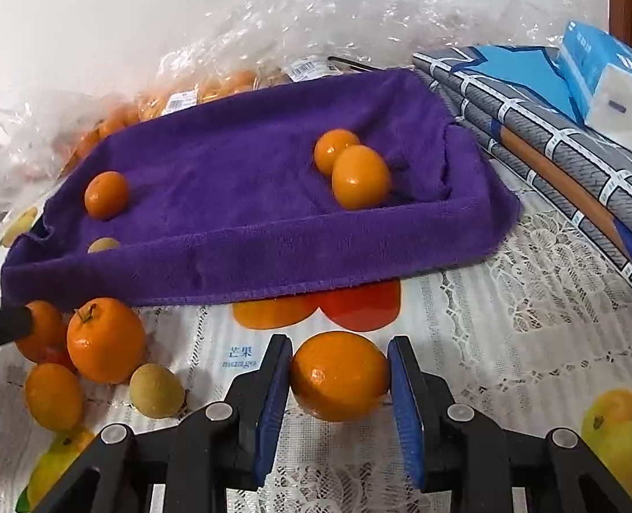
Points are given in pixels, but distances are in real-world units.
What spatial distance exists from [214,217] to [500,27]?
0.410m

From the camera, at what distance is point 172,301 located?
17.9 centimetres

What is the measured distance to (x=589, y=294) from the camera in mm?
133

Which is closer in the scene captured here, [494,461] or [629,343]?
[494,461]

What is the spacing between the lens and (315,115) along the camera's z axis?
29.7cm

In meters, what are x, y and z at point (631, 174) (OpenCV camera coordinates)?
(0.160, -0.042, 0.123)

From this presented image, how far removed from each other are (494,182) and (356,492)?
0.160 m

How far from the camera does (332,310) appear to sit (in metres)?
0.163

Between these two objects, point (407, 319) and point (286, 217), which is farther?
point (286, 217)

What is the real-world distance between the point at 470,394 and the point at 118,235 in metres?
0.251

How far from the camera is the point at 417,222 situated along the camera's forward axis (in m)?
0.145

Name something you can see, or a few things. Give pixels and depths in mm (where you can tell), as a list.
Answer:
- mandarin (106, 194): 246 mm
- tissue pack (619, 95): 153 mm
- small orange fruit (340, 375): 103 mm
- pale longan (103, 245)
- purple towel-lined tray (275, 261): 159 mm

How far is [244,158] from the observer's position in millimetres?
275

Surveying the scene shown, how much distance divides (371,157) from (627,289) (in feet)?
0.510

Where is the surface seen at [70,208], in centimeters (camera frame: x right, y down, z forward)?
(-22.8, -4.4, 26.7)

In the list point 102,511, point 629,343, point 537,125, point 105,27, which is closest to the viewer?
point 102,511

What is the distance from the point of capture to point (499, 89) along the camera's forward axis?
0.196m

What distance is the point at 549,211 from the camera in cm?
17.5
